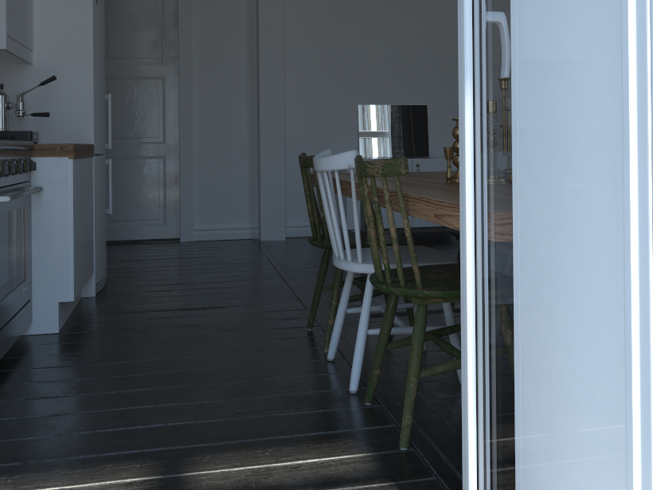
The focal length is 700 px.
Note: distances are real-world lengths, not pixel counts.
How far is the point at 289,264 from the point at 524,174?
9.87 m

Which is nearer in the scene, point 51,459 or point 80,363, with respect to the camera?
point 51,459

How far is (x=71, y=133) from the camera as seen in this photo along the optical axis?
3987 mm

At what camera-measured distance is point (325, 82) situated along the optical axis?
256 inches

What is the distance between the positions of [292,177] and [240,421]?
14.5 ft

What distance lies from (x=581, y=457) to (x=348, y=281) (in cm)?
1241

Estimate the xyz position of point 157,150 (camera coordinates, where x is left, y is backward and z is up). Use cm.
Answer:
(153, -632, 85)

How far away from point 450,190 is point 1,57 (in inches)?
113

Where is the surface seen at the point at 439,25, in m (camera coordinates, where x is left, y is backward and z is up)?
(-1.11, -6.64, 2.14)

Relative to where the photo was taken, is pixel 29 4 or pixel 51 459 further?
pixel 29 4

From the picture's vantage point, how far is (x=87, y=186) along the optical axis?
382 cm

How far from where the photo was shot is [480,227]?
22.5 ft

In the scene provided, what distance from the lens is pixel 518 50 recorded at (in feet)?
44.4

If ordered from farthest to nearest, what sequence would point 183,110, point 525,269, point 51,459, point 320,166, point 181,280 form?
point 525,269 → point 183,110 → point 181,280 → point 320,166 → point 51,459

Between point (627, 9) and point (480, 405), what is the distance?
607cm

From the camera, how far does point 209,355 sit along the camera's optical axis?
2987 mm

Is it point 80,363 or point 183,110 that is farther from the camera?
point 183,110

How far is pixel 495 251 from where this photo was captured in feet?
42.2

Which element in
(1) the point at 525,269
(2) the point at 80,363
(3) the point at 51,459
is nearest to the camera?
(3) the point at 51,459

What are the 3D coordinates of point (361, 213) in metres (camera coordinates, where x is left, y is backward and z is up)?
(-0.18, -3.57, 0.16)

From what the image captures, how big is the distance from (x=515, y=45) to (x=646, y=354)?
45.0 ft

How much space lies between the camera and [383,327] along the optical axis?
2.35 m

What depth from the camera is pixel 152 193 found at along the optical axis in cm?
637
